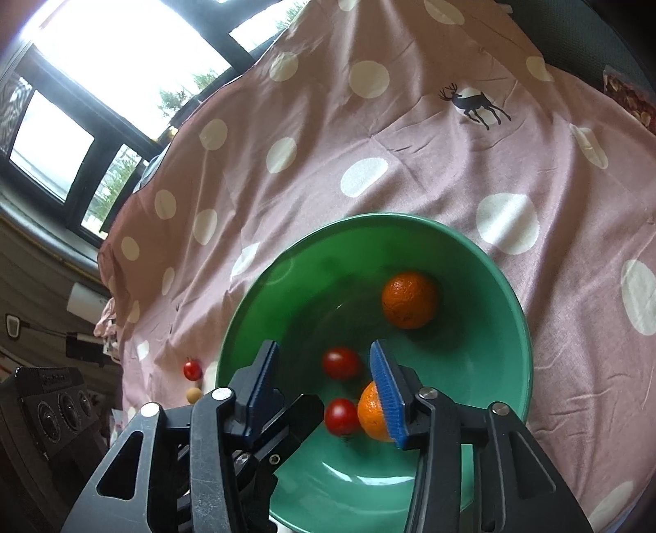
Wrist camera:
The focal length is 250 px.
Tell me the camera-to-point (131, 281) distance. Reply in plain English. 22.1 in.
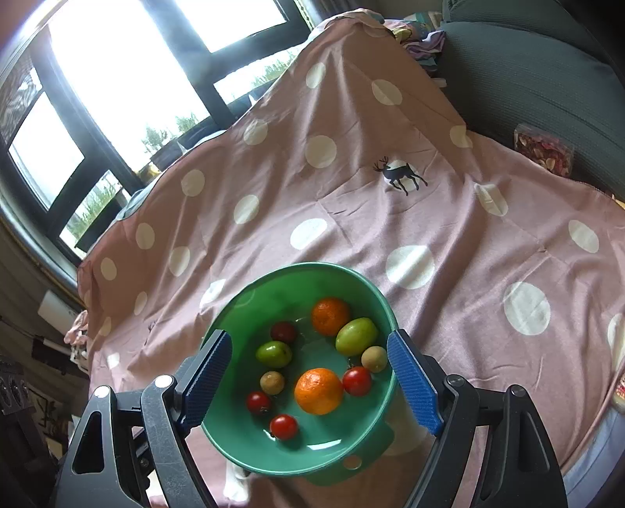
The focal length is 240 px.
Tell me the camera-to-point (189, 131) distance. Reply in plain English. 39.0 in.
